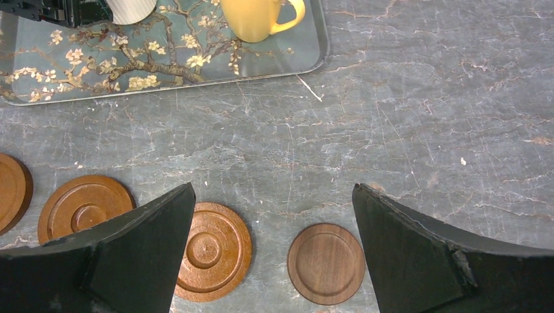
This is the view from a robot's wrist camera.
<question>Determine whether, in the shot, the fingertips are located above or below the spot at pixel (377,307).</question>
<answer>In the shot, the fingertips are above the spot at pixel (377,307).</answer>
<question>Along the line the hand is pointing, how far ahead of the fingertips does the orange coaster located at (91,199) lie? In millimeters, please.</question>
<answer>About 91 millimeters, forward only.</answer>
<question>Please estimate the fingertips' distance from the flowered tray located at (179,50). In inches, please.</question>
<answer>12.7 inches, roughly.</answer>
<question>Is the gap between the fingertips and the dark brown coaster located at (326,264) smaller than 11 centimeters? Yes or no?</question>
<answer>no</answer>
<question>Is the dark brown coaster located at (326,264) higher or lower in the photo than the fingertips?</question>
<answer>In the photo, the dark brown coaster located at (326,264) appears lower than the fingertips.</answer>
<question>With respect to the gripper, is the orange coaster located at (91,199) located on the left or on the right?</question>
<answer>Pretty sure it's left.</answer>
